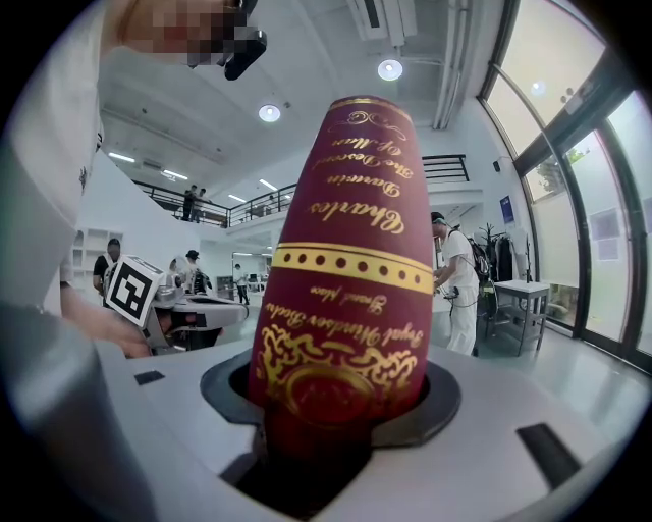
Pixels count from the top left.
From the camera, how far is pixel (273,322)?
70 mm.
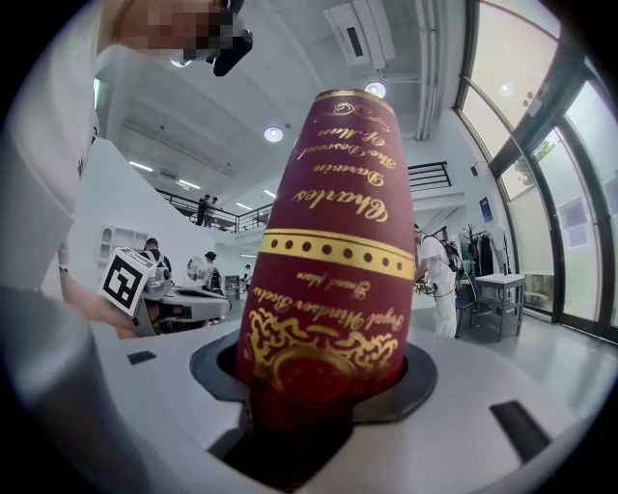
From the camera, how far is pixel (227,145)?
4448 mm.
